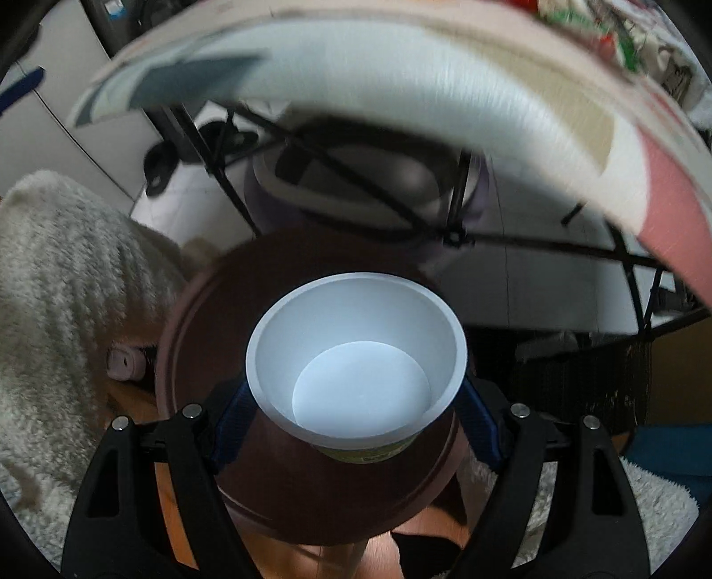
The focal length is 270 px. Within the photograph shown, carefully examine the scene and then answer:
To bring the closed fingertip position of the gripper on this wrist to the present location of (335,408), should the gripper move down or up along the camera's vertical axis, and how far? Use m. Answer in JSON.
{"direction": "down", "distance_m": 0.022}

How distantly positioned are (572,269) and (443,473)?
67.2 centimetres

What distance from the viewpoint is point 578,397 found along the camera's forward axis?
1.575ft

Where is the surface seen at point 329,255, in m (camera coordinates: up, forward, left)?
(0.026, 0.233, 0.023)

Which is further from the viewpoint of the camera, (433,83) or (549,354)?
(549,354)

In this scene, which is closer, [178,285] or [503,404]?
[503,404]

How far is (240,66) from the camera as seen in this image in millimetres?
79

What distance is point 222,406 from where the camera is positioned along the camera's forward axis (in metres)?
0.079

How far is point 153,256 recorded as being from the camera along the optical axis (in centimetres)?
29.1

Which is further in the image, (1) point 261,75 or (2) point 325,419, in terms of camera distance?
(2) point 325,419

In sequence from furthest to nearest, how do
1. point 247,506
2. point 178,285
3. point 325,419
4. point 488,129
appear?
point 178,285, point 247,506, point 325,419, point 488,129

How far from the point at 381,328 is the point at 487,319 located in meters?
0.485

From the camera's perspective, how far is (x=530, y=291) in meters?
0.549

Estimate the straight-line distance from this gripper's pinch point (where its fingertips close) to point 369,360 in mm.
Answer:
10

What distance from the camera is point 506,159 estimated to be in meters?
0.066

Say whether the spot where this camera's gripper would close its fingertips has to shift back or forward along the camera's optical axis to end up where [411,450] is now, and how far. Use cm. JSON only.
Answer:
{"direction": "forward", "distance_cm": 5.2}

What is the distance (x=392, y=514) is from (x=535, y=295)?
22.66 inches

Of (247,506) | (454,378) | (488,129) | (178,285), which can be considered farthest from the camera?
(178,285)

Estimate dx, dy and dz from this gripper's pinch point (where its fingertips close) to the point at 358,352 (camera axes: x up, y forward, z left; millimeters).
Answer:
(1, 12, 0)

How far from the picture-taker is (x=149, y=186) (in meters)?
0.700

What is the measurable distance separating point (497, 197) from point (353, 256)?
615 millimetres

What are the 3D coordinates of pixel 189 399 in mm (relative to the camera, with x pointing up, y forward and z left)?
(-105, 203, 155)

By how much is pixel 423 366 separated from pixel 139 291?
12.45 inches

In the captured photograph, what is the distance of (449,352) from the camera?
10.4 centimetres

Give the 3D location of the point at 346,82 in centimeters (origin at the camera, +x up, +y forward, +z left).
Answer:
(6.6, 7.2, 0.3)

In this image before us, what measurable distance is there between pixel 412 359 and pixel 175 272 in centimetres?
37.5

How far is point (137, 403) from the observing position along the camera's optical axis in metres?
0.387
